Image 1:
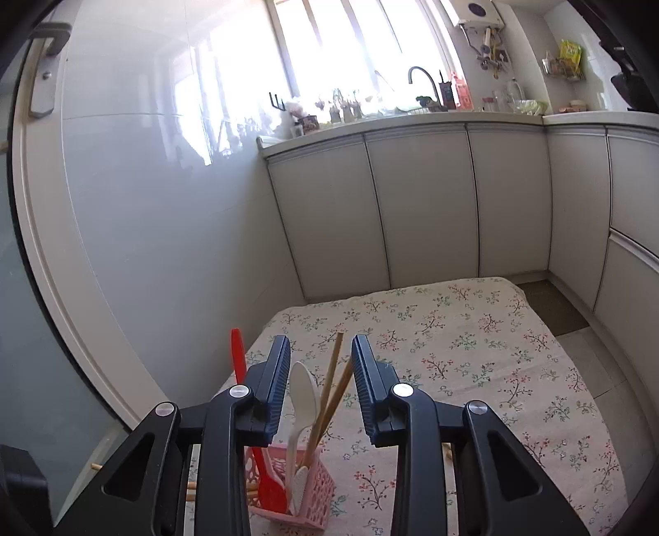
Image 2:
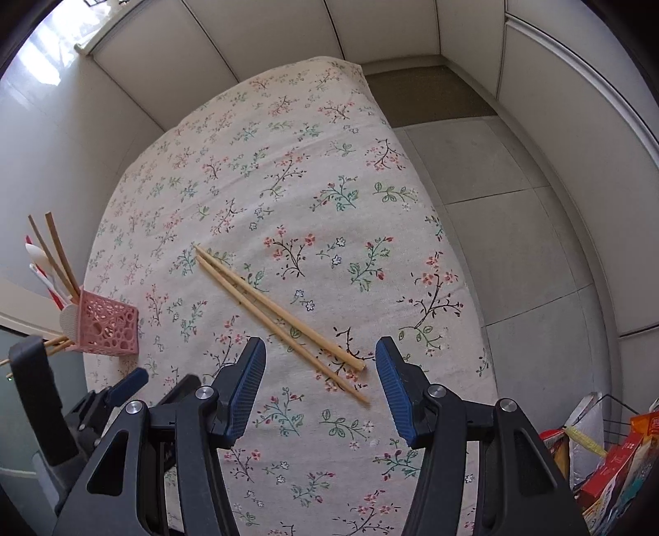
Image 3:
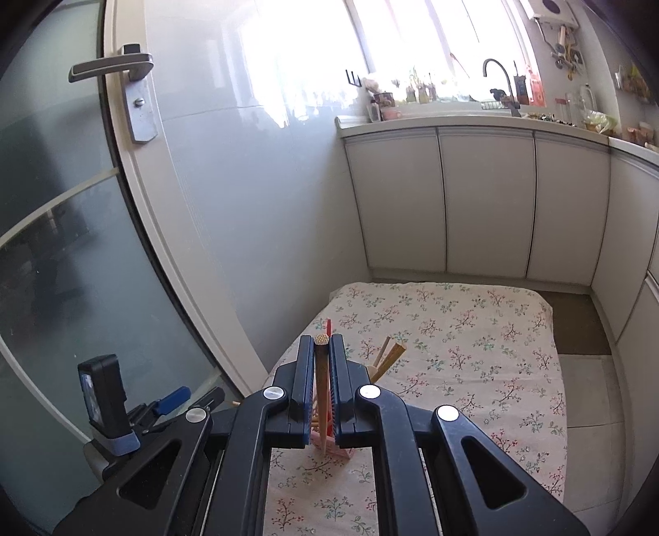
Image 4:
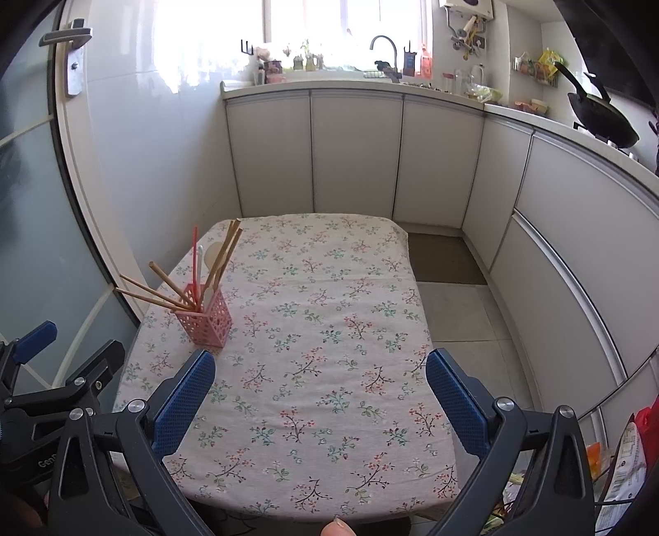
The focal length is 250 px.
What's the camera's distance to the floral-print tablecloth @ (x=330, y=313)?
Roughly 19.7 inches.
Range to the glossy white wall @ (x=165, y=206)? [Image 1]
Roughly 18.1 inches.
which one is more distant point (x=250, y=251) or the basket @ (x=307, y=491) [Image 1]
Point (x=250, y=251).
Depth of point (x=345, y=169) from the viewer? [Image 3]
Roughly 39.7 inches.
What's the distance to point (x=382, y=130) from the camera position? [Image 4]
Roughly 37.3 inches.
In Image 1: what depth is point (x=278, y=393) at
Roughly 3.3 inches.
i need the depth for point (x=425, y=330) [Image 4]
Roughly 18.2 inches.
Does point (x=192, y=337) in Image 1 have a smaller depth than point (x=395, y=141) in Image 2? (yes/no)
No.
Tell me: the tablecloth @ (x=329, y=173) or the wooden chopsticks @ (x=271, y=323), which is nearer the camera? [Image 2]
The wooden chopsticks.
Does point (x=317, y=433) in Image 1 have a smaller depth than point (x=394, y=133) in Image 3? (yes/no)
Yes.
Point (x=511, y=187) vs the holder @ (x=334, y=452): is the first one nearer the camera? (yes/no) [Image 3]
No.
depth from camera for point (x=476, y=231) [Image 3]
Roughly 35.3 inches.
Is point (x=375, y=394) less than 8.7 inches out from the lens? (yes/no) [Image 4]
No.
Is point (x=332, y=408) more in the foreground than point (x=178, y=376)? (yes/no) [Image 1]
Yes.
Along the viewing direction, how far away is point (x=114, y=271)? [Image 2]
Roughly 13.6 inches.
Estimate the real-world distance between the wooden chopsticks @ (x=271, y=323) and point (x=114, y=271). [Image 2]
Roughly 14.1 inches.
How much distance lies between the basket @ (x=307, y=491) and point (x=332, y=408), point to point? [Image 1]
Roughly 3.0 inches.
